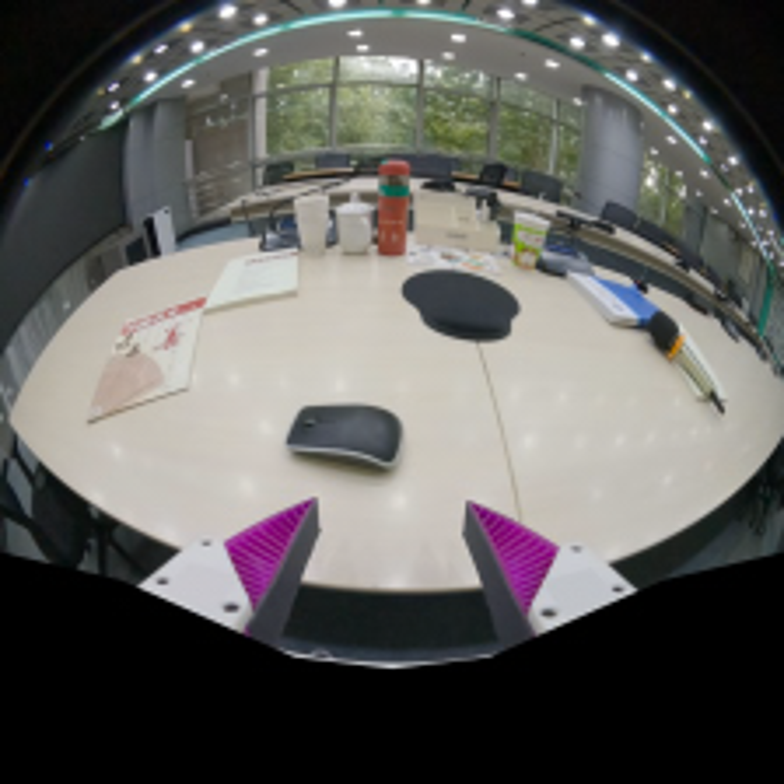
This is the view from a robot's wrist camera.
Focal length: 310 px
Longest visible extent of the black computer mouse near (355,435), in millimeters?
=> Roughly 101 millimeters.
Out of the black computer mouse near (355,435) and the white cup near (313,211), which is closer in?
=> That would be the black computer mouse.
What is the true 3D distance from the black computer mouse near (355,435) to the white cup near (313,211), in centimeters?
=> Close to 53.0 centimeters.
